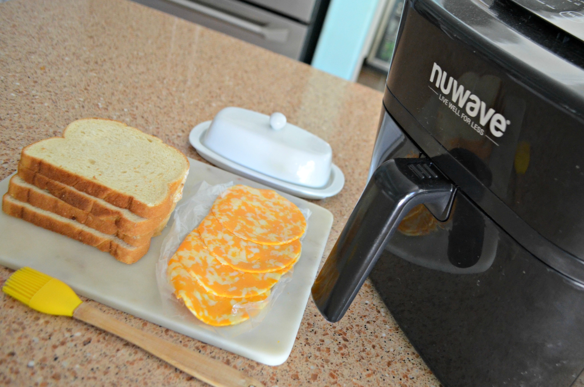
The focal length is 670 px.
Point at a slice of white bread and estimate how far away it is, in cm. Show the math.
Location: (112, 165)
Edge pixels: (24, 147), (183, 182)
Size in pixels = sqrt((183 - 24)^2 + (182 - 147)^2) = 163 px
Physical size ≈ 12.6 cm
Distance = focal length * physical size / size in pixels = 670 * 12.6 / 163 = 51.8 cm
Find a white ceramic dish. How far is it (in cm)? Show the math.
Location: (261, 177)
Edge pixels: (188, 139), (336, 193)
Size in pixels = sqrt((336 - 188)^2 + (193 - 139)^2) = 158 px
Physical size ≈ 14.3 cm
Distance = focal length * physical size / size in pixels = 670 * 14.3 / 158 = 60.6 cm
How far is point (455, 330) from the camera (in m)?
0.43
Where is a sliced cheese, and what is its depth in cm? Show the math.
Location: (221, 272)
Edge pixels: (176, 252), (266, 290)
Size in pixels = sqrt((266 - 176)^2 + (290 - 252)^2) = 98 px
Physical size ≈ 7.0 cm
Distance = focal length * physical size / size in pixels = 670 * 7.0 / 98 = 47.9 cm
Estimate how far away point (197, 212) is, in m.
0.54
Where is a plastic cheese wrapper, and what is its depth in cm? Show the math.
Location: (175, 239)
Edge pixels: (180, 203), (241, 333)
Size in pixels = sqrt((241 - 180)^2 + (333 - 203)^2) = 144 px
Physical size ≈ 10.7 cm
Distance = focal length * physical size / size in pixels = 670 * 10.7 / 144 = 49.8 cm
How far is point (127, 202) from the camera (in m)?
0.49
